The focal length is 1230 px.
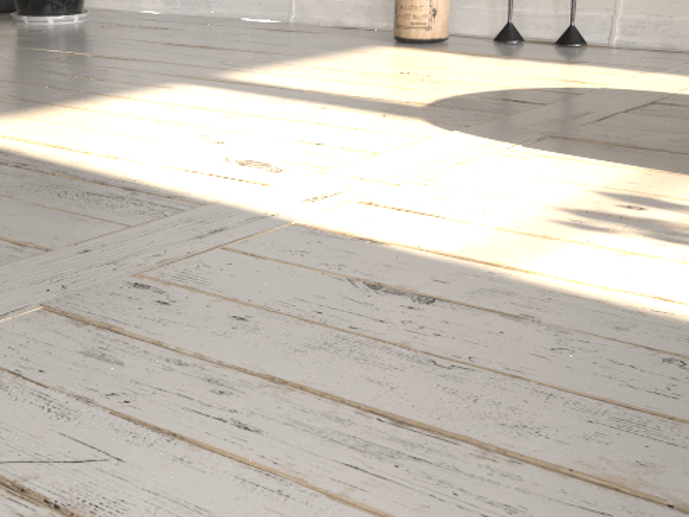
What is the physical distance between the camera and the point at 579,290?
1510 mm

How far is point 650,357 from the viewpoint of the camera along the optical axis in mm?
1307

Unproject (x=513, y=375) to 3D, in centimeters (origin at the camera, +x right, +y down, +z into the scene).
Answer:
(17, 12, 125)

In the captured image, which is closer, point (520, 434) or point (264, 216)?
point (520, 434)

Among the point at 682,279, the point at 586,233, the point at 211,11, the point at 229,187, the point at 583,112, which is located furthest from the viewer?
the point at 211,11

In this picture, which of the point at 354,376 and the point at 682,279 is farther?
the point at 682,279

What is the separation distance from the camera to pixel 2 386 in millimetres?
1186

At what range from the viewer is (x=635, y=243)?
1706 millimetres

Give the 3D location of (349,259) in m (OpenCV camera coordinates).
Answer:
(0.01, 0.00, 1.62)

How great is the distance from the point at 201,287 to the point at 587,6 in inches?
99.5

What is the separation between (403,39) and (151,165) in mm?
1736

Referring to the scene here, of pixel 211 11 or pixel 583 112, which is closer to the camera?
pixel 583 112

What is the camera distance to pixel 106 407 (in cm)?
115

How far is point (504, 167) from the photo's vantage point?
2146 millimetres

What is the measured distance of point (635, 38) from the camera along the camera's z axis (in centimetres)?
366

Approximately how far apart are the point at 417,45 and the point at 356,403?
8.71 ft

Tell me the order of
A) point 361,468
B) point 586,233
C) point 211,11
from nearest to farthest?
point 361,468
point 586,233
point 211,11

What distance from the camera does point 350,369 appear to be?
1252mm

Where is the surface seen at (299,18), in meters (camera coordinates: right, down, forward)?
(-0.16, -0.84, 4.33)

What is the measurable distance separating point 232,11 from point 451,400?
11.6ft

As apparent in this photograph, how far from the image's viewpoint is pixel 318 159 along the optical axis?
220 centimetres

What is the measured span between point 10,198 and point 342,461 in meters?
1.03

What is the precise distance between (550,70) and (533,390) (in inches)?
83.2
